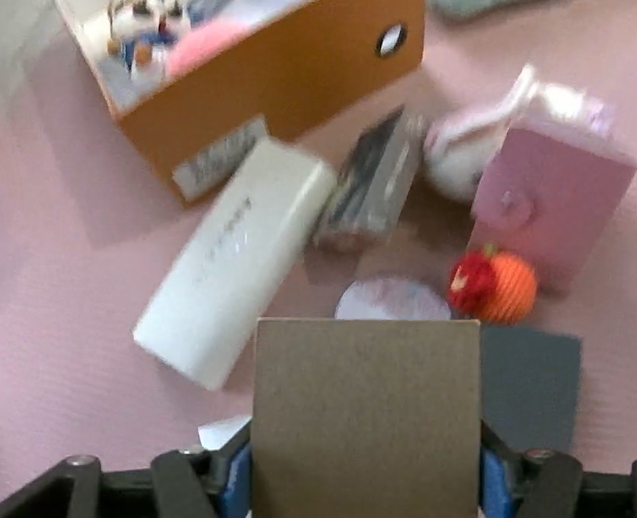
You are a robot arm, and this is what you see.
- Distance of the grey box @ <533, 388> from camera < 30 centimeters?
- Yes.
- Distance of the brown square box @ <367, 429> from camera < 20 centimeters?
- Yes.
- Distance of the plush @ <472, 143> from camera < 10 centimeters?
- No.
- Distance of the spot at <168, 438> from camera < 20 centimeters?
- No.
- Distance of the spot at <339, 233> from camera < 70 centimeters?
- Yes.
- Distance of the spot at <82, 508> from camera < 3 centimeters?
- No.
